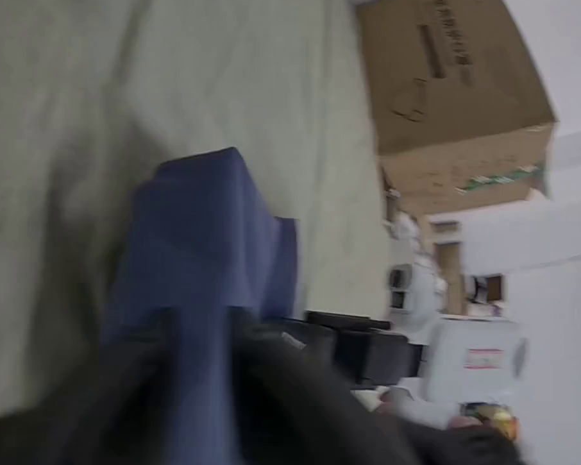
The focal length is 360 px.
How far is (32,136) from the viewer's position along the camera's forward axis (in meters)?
0.136

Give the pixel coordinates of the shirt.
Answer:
[199, 240]

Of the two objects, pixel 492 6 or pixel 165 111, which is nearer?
pixel 165 111

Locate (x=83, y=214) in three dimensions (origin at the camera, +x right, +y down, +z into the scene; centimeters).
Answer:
(-10.5, -0.6, 16.6)

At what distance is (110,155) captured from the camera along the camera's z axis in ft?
0.604

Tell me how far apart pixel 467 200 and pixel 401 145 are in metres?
0.488

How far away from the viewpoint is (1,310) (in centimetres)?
12.1

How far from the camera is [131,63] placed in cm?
20.1

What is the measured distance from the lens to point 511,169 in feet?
3.246

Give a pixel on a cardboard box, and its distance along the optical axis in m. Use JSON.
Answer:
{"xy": [458, 95], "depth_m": 0.862}

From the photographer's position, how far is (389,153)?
2.954ft

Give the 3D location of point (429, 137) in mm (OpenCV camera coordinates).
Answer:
(359, -221, 869)

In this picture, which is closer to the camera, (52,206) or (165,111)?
(52,206)

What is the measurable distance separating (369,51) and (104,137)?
1.001 m

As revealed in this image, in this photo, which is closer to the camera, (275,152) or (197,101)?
(197,101)

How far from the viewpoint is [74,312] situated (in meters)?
0.158

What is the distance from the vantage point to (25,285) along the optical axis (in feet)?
0.436

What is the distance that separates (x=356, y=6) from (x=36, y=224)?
1.234 meters

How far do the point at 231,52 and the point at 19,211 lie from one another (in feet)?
0.885
